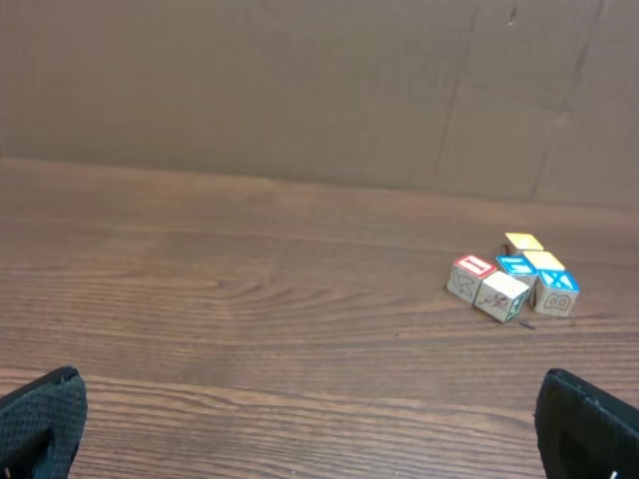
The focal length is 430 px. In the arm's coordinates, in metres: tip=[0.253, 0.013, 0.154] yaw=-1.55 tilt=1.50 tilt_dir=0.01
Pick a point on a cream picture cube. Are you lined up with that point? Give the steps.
Cream picture cube: at (503, 293)
Spot straight below the gripper: below the picture
Gap right in the picture ≈ 0.184 m
Gap up in the picture ≈ 0.233 m
Picture right, in the arm's axes = (cos(yaw), sin(yaw)) = (cos(-1.55), sin(-1.55)) = (0.021, -1.000)
Picture up, in the arm's axes = (-sin(yaw), cos(yaw)) = (1.000, 0.021)
Move = gap right * picture right + gap up * picture up = 0.184 * (0.021, -1.000) + 0.233 * (1.000, 0.021) = (0.237, -0.179) m
Target = tip + move = (0.253, 0.013) + (0.237, -0.179) = (0.490, -0.166) m
Length of the move = sqrt(0.237^2 + (-0.179)^2) = 0.297 m
Lined up (within 0.02 m)? 0.297 >= 0.02, so no
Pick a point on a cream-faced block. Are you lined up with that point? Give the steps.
Cream-faced block: at (557, 292)
Spot straight below the gripper: below the picture
Gap right in the picture ≈ 0.237 m
Gap up in the picture ≈ 0.242 m
Picture right, in the arm's axes = (cos(yaw), sin(yaw)) = (cos(-1.55), sin(-1.55)) = (0.021, -1.000)
Picture up, in the arm's axes = (-sin(yaw), cos(yaw)) = (1.000, 0.021)
Move = gap right * picture right + gap up * picture up = 0.237 * (0.021, -1.000) + 0.242 * (1.000, 0.021) = (0.247, -0.232) m
Target = tip + move = (0.253, 0.013) + (0.247, -0.232) = (0.500, -0.219) m
Length of the move = sqrt(0.247^2 + (-0.232)^2) = 0.339 m
Lined up (within 0.02 m)? 0.339 >= 0.02, so no
